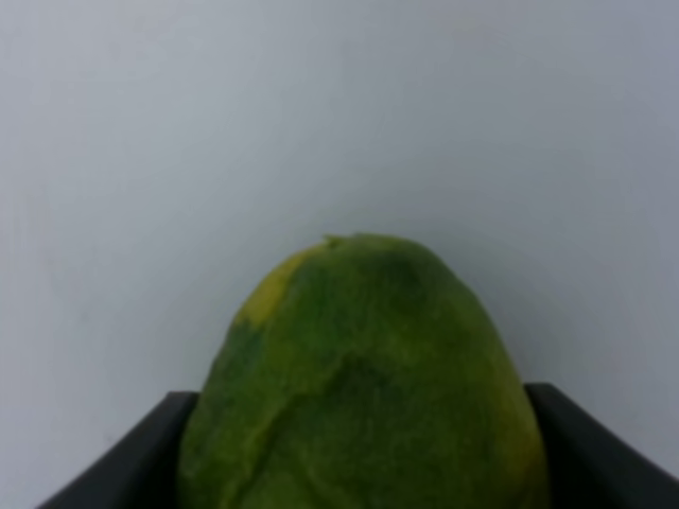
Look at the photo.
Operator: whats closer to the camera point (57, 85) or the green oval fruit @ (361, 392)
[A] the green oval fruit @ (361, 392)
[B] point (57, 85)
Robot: [A] the green oval fruit @ (361, 392)
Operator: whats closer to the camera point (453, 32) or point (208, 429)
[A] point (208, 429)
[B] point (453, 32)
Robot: [A] point (208, 429)
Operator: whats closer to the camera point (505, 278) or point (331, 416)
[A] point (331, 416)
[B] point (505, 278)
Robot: [A] point (331, 416)
